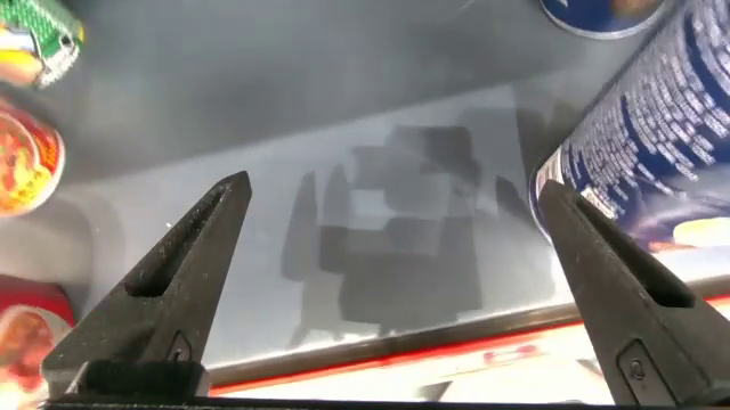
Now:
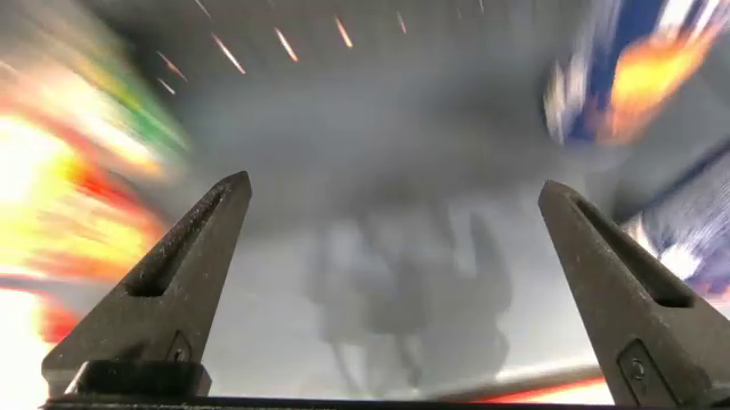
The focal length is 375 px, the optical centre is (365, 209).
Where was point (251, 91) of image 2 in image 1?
out of view
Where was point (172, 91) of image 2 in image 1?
out of view
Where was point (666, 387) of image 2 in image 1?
on the gripper
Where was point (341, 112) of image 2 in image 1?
out of view
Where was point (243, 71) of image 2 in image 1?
out of view
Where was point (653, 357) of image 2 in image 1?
on the gripper
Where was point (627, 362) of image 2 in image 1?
on the gripper
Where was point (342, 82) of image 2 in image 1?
out of view
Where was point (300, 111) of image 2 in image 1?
out of view
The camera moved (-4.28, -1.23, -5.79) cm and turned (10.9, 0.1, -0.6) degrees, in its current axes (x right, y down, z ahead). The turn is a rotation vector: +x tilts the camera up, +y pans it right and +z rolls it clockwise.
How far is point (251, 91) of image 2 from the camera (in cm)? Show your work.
Same point in image 1: out of view, so can't triangulate
Depth by eye ≈ 31.7 cm
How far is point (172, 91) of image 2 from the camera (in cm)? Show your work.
Same point in image 1: out of view, so can't triangulate
Depth by eye ≈ 32.8 cm
